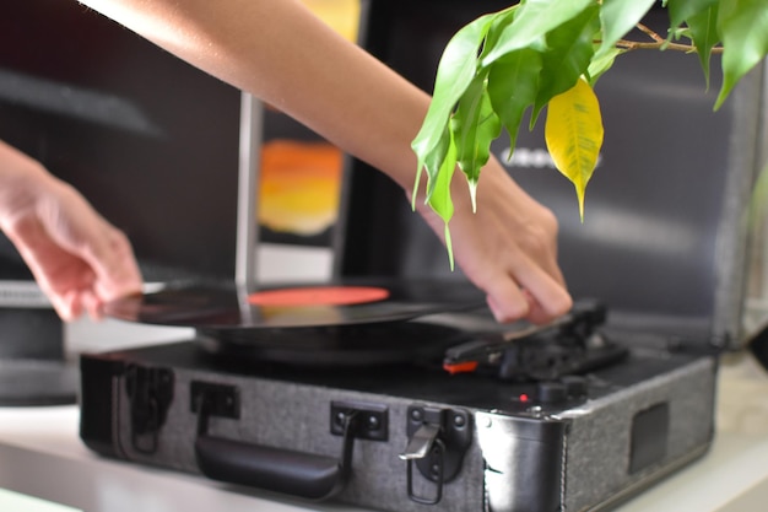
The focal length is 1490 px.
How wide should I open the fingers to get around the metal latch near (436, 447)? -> Something like 35 mm.
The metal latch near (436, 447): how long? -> Roughly 59 mm at its longest.
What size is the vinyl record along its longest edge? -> Roughly 280 mm at its longest.
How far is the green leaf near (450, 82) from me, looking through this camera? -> Looks like 711 mm.
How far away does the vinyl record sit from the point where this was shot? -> Estimated at 1109 mm.
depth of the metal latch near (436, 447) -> That's 908 mm.
